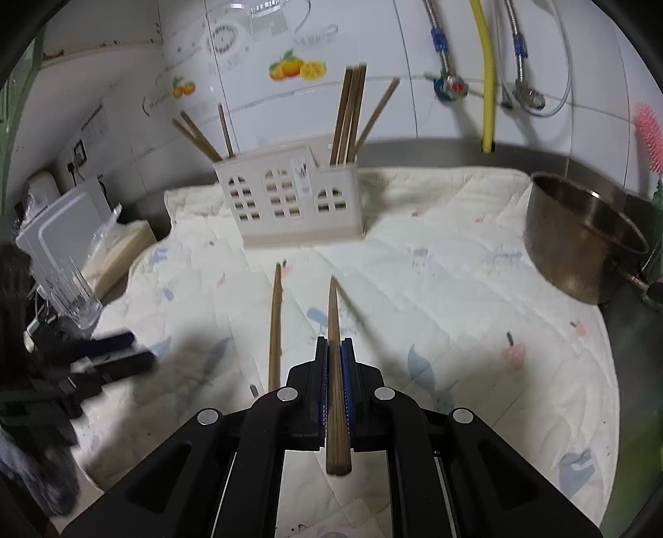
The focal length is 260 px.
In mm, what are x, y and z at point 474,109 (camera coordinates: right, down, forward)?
(238, -285, 300)

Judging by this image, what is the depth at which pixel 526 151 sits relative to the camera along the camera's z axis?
29.6 cm

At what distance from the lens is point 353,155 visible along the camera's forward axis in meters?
0.275

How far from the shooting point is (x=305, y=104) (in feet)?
1.179

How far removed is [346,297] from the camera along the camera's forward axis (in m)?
0.263

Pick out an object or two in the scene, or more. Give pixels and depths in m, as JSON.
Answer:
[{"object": "utensil holder", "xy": [296, 202], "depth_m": 0.321}]

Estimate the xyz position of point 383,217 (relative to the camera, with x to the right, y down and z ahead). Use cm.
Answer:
(8.3, -9.9, 38.3)

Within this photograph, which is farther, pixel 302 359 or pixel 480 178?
pixel 480 178

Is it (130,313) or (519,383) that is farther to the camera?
(130,313)

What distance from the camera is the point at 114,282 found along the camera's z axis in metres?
0.425

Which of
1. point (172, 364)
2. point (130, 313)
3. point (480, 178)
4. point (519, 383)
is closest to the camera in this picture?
point (519, 383)

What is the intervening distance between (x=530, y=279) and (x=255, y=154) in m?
0.362

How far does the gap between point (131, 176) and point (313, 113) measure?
1.761 feet

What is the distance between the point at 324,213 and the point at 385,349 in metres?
0.199

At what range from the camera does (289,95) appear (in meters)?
0.351

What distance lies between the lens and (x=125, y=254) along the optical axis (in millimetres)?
451

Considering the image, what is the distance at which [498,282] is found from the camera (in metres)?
0.234

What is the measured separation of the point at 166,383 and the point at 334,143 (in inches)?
12.48
